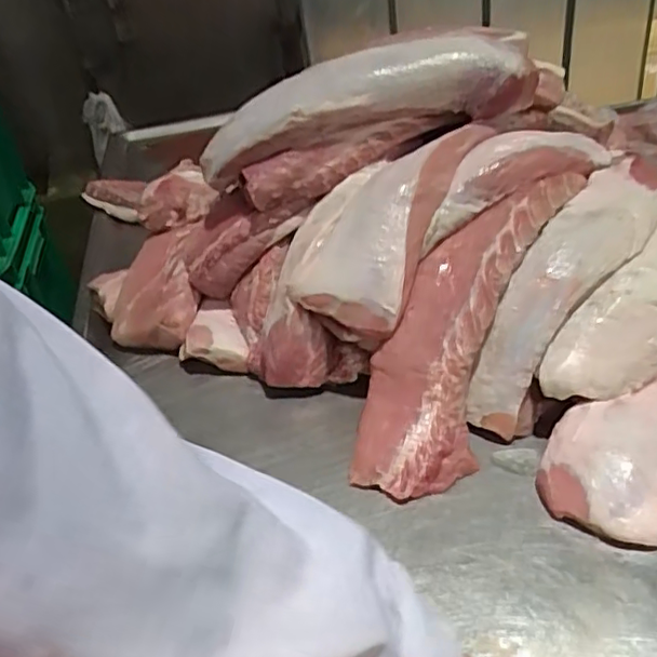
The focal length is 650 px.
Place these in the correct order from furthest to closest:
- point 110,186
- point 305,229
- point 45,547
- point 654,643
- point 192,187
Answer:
point 110,186 > point 192,187 > point 305,229 > point 654,643 > point 45,547

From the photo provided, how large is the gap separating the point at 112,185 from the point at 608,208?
0.983 meters

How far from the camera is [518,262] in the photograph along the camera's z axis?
76.3 centimetres

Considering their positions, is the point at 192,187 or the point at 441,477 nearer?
the point at 441,477

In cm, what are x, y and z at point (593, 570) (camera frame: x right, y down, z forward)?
(24.9, 22.7, 59.5)

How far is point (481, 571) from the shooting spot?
24.05 inches

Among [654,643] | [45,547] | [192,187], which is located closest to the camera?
[45,547]

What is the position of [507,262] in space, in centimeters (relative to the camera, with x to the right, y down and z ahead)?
(21.1, -7.8, 75.5)

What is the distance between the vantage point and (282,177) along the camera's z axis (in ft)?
2.878

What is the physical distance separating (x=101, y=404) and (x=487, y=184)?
66.8 cm

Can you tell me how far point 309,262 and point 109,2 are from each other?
166.1 centimetres

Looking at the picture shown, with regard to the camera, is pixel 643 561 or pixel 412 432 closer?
pixel 643 561

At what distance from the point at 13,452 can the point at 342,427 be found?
0.607 metres

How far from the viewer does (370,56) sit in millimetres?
901

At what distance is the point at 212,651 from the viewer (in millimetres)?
264

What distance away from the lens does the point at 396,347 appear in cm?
78.6

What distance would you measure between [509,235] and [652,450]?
296 millimetres

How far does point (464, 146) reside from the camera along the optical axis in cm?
87.5

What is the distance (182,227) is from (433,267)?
436mm

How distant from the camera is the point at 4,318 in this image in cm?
25.9

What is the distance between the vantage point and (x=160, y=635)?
252 mm

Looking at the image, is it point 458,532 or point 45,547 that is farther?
point 458,532

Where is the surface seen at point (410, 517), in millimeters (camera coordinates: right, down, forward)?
(86, 197, 673)
